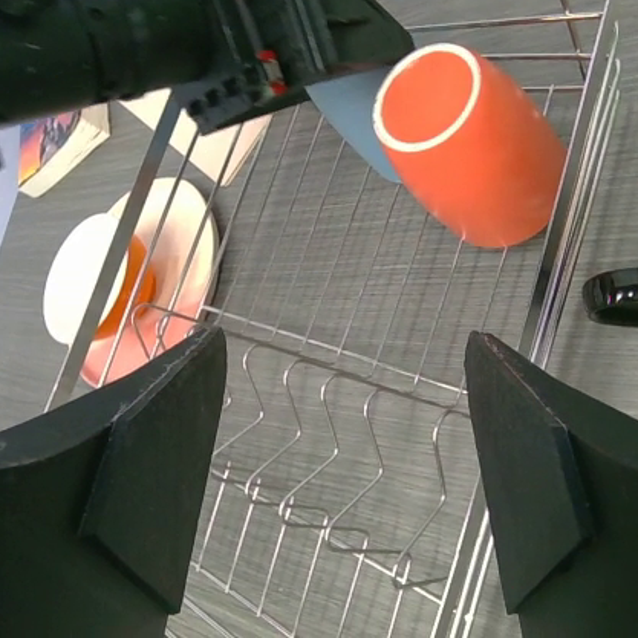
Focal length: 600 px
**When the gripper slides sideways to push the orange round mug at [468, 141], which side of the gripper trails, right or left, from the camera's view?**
left

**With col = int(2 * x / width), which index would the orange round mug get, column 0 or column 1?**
column 1

